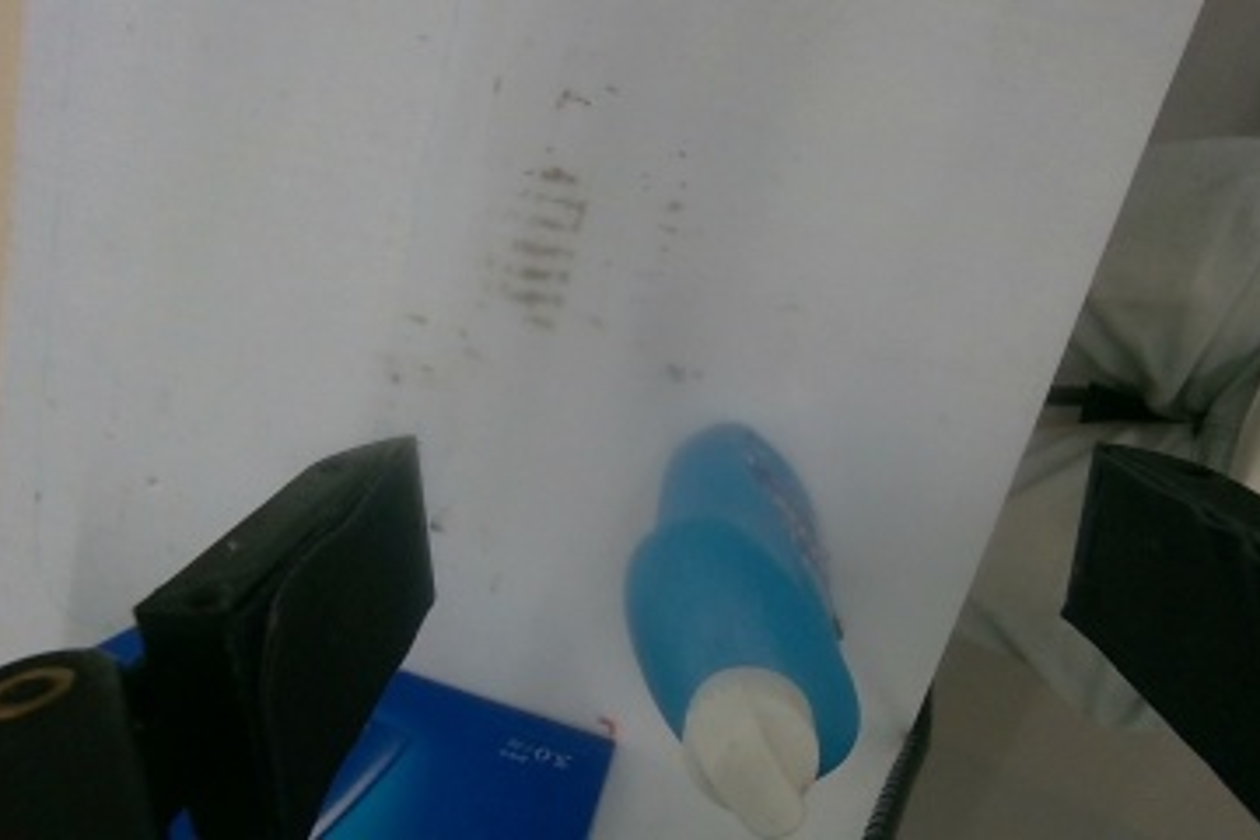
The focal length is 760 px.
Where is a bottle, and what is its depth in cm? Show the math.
Position in the image: (729, 621)
Edges: (639, 656), (830, 612)
Apparent size = √((830 − 639)² + (656 − 612)²) = 196 px
True size ≈ 5.6 cm
Distance = focal length × true size ÷ apparent size = 760 × 5.6 ÷ 196 = 21.7 cm
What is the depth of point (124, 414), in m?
0.389
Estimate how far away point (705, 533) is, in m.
0.219
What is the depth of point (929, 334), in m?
0.340
